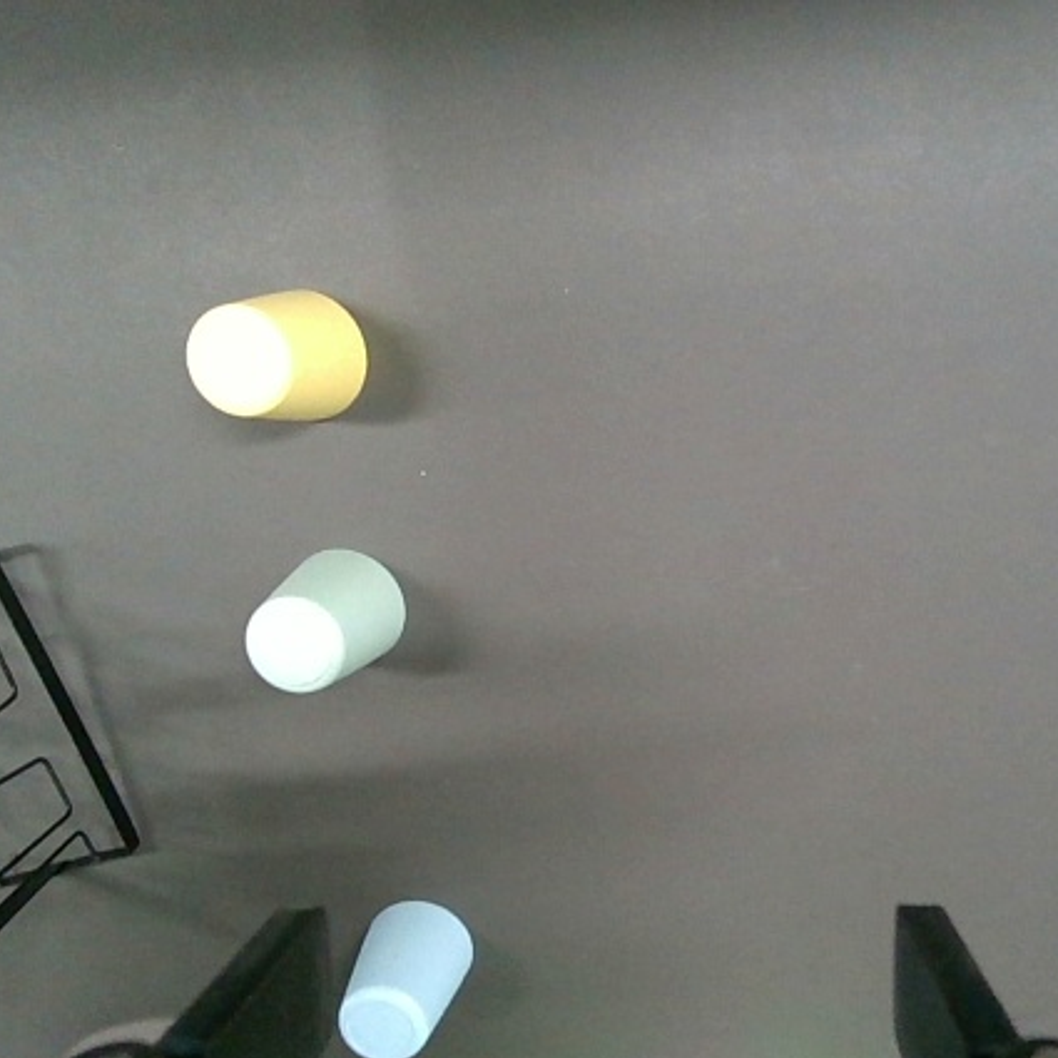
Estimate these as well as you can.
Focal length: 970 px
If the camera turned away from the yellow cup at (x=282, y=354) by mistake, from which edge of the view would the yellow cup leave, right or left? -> left
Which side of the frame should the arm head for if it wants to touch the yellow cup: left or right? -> left
